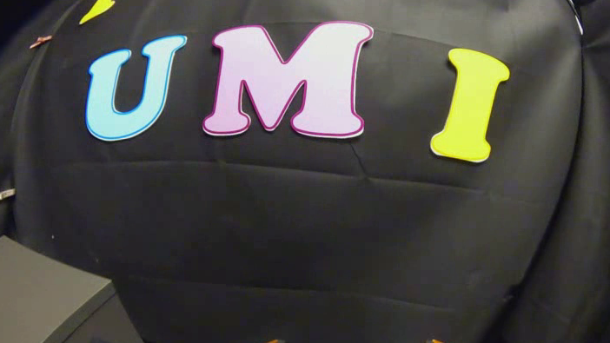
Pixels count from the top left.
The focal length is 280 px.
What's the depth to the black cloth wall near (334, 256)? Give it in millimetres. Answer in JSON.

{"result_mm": 638}

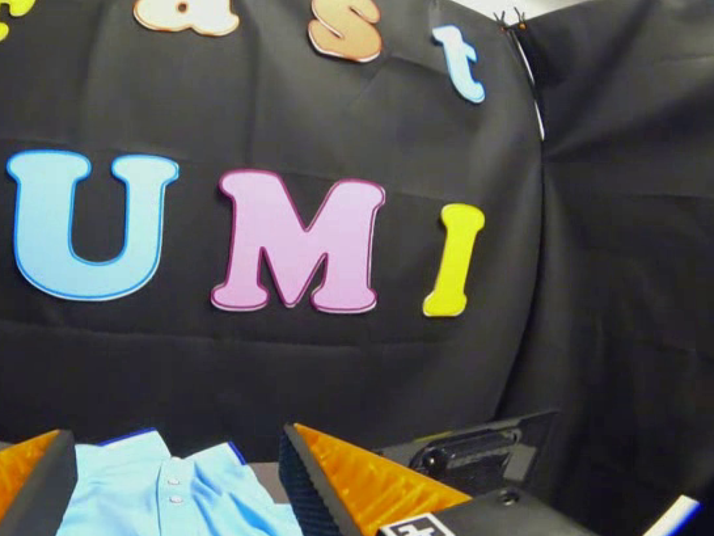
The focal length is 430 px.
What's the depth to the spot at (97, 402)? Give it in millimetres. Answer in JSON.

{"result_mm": 677}

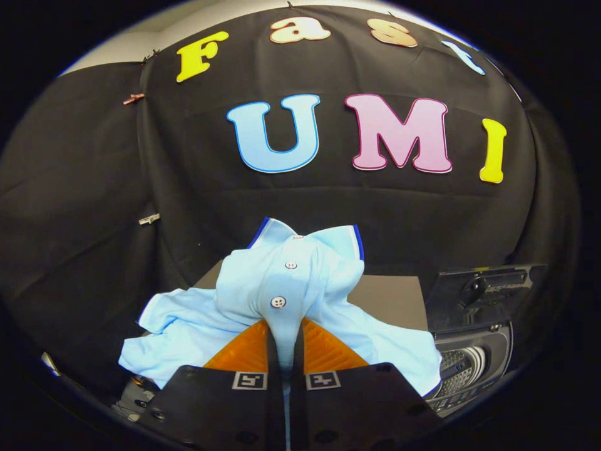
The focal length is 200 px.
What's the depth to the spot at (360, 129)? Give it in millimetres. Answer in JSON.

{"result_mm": 580}

